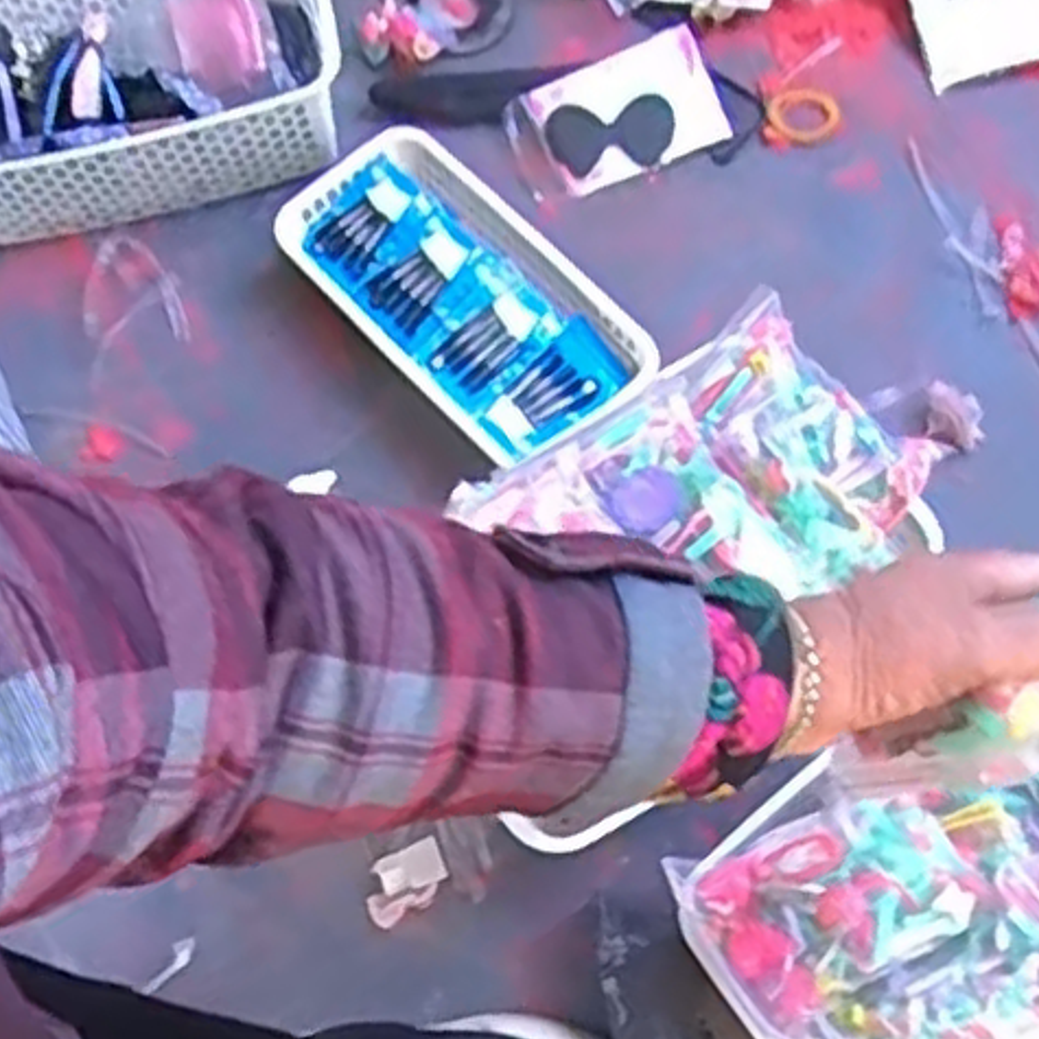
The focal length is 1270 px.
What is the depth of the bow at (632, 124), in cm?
91.3
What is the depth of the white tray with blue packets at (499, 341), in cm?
85.4
